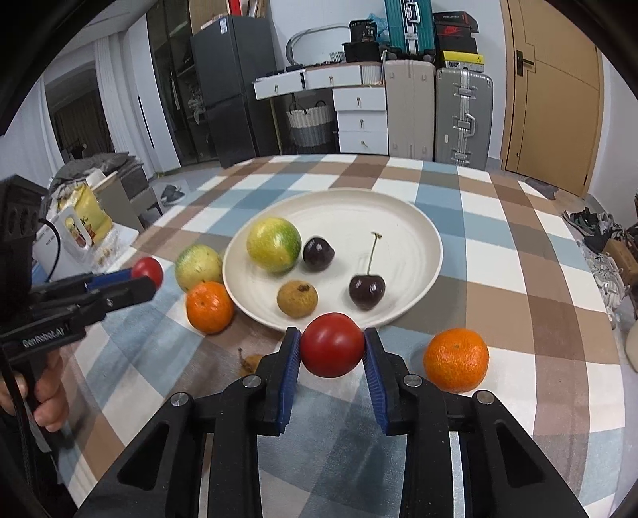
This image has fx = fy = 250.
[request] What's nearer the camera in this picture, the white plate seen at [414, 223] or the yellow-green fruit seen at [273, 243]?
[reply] the yellow-green fruit
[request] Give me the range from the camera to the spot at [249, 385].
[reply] 7.6 cm
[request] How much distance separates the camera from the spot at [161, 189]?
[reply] 215.0 cm
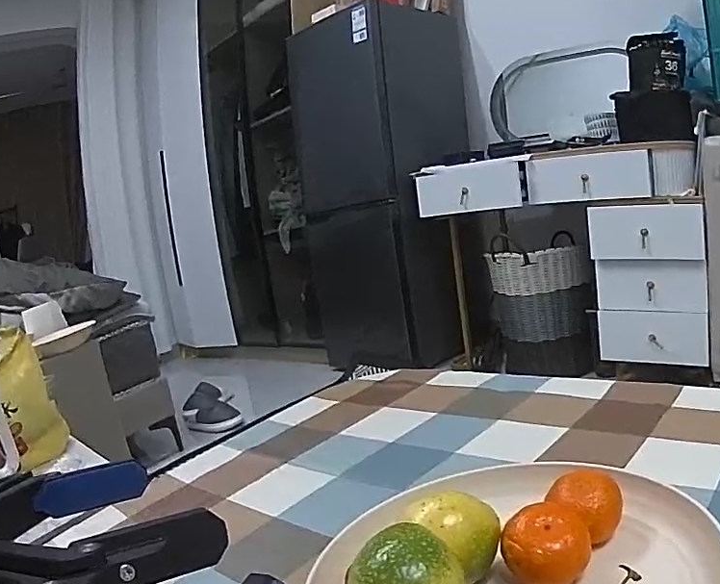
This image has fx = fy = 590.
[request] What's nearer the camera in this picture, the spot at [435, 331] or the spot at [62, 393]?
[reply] the spot at [62, 393]
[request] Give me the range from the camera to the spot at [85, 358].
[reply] 133.1 cm
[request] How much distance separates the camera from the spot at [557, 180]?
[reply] 169.1 cm
